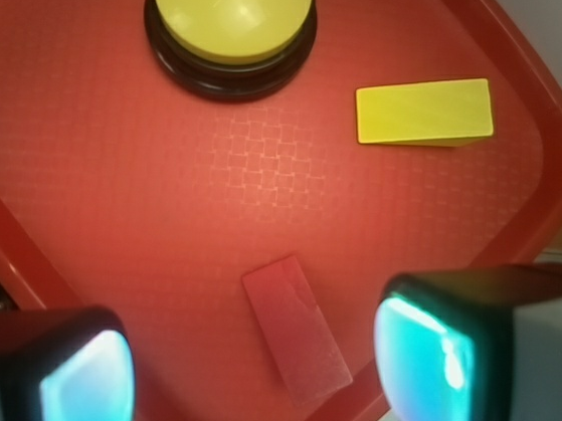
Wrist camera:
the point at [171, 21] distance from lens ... 0.136m.
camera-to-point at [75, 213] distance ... 0.160m.
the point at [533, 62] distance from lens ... 0.191m.
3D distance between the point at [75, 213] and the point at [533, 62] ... 0.273m.
